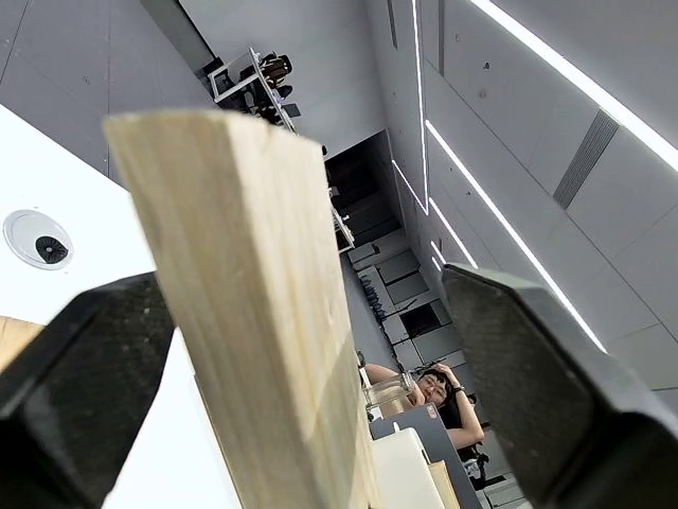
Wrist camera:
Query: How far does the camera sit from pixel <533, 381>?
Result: Its depth is about 6.0 cm.
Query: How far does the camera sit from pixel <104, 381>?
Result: Its depth is about 6.3 cm.
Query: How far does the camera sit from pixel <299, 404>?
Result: Its depth is about 6.0 cm.
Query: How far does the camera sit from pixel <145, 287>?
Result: Its depth is about 7.7 cm.
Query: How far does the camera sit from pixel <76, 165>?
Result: Its depth is about 35.0 cm.
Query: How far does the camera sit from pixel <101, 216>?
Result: Its depth is about 35.1 cm.
